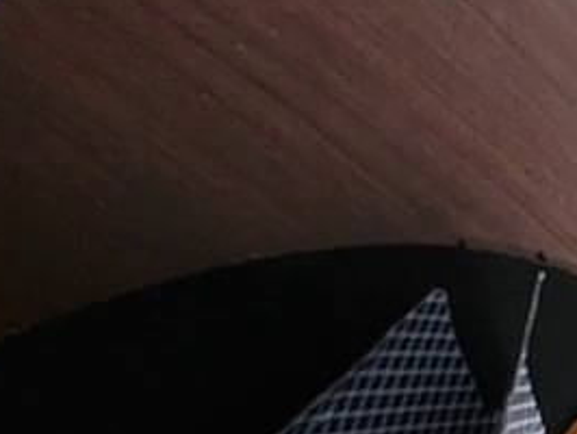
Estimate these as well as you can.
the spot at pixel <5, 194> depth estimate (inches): 4
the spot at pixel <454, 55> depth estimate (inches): 7
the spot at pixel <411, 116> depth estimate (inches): 6
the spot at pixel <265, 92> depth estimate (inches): 5
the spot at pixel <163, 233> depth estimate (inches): 5
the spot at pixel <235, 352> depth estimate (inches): 5
